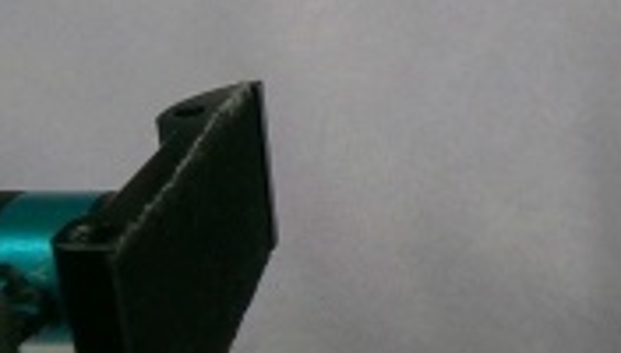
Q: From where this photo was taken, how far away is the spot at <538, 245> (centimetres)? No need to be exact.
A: 16
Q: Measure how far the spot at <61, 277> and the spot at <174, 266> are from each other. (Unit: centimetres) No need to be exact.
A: 1
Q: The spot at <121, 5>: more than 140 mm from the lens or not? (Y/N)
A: Y
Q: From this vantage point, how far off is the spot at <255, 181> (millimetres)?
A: 102
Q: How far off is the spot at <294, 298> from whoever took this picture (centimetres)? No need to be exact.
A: 16
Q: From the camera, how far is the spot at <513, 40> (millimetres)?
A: 189
